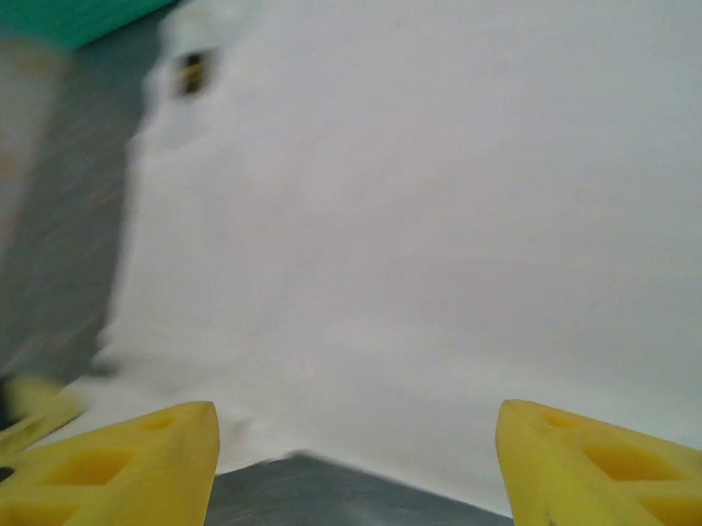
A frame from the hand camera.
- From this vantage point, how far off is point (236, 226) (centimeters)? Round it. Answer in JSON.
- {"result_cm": 31}
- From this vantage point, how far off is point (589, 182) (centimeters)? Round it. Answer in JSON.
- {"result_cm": 20}
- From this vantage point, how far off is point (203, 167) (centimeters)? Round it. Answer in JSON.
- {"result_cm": 35}
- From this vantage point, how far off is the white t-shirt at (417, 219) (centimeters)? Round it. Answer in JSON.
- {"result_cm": 24}
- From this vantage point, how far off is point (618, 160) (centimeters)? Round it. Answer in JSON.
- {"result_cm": 19}
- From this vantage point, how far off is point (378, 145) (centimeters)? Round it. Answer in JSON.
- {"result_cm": 26}
